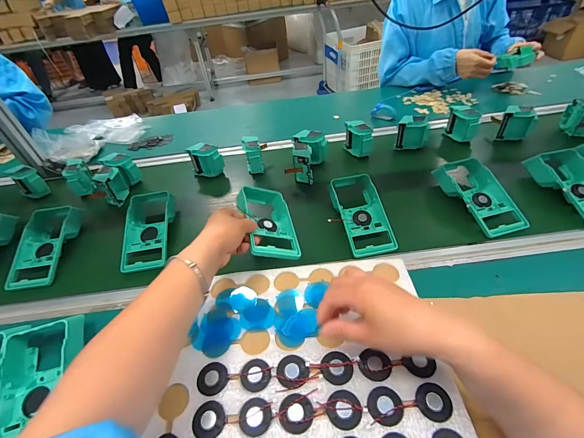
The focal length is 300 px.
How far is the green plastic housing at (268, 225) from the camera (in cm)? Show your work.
Opposite edges: (257, 187), (279, 258)
True size ≈ 13.1 cm
Apparent size = √((279 − 257)² + (258 − 187)²) = 74 px
Depth = focal length × true size ÷ apparent size = 300 × 13.1 ÷ 74 = 53.1 cm
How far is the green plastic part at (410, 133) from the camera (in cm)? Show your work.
Opposite edges: (397, 133), (429, 132)
True size ≈ 8.1 cm
Apparent size = √((429 − 397)² + (133 − 132)²) = 32 px
Depth = focal length × true size ÷ apparent size = 300 × 8.1 ÷ 32 = 75.9 cm
